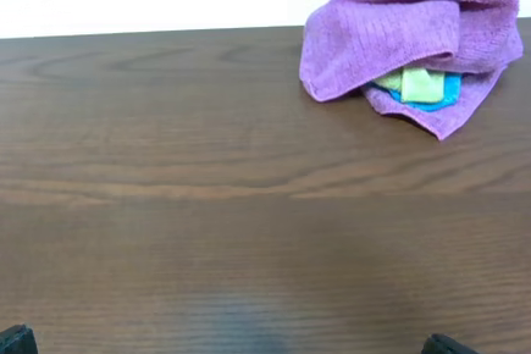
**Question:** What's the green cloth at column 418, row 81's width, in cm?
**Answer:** 3cm.

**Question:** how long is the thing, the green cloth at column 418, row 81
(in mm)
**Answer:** 57mm.

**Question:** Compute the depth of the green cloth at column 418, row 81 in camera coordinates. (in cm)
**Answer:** 37cm.

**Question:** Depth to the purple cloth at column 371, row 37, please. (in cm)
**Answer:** 38cm.

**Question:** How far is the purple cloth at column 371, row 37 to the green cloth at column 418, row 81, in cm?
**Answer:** 6cm.

